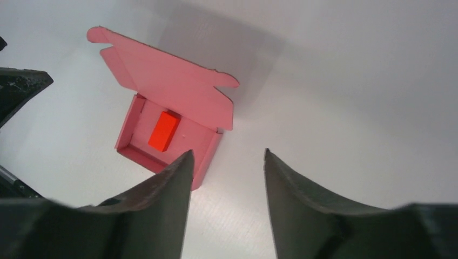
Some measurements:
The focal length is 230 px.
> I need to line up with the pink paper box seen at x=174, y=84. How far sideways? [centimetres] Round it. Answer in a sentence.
For the fingers to line up with the pink paper box seen at x=174, y=84, the hand should shift 6 cm left.
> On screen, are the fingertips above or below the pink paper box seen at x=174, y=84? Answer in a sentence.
The fingertips appear below the pink paper box seen at x=174, y=84 in the 2D image.
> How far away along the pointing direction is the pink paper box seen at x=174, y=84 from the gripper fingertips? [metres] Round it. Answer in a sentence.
The fingertips would come level with the pink paper box seen at x=174, y=84 after a forward move of 0.11 m.
